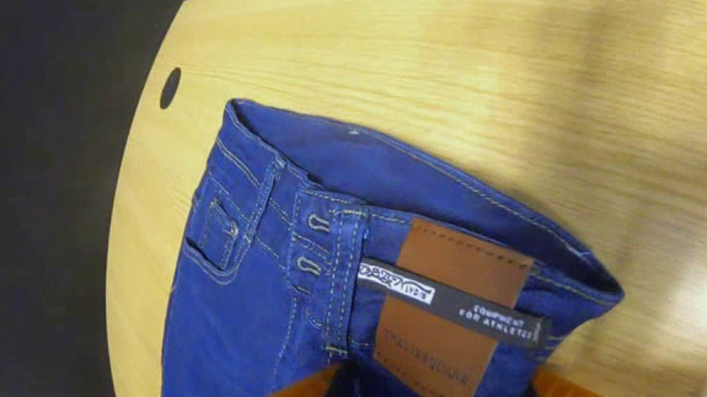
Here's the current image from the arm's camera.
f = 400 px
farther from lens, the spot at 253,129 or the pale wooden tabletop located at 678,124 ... spot at 253,129
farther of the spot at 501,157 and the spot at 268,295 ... spot at 268,295
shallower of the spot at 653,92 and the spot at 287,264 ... spot at 653,92
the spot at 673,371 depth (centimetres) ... 9.4
